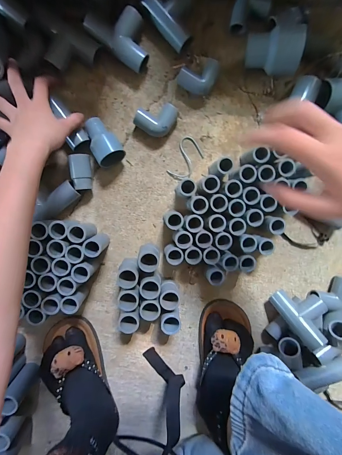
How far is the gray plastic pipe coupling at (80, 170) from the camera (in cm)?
39.4
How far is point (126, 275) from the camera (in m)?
0.38
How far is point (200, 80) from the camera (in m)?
0.37
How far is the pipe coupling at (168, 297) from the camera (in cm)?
40.6
